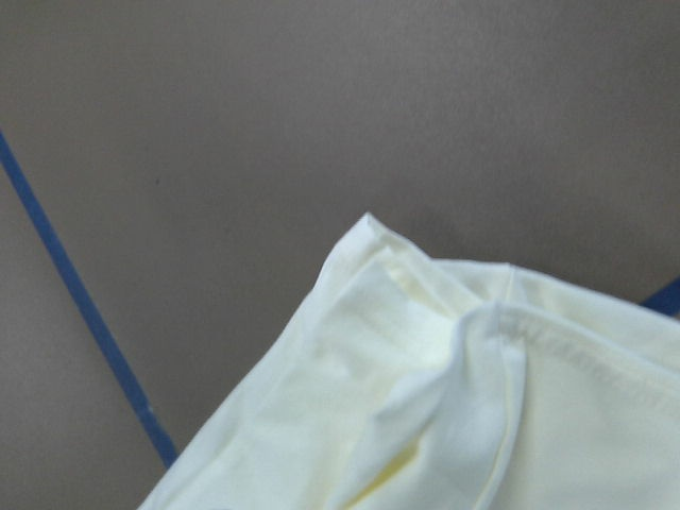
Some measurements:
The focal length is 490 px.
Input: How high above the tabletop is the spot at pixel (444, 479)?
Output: 2 centimeters.
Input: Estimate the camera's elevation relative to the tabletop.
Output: 21 centimeters.
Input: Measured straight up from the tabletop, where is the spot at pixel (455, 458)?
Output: 2 centimeters.
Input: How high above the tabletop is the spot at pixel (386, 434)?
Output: 2 centimeters.
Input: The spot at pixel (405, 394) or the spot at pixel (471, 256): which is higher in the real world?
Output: The spot at pixel (405, 394).
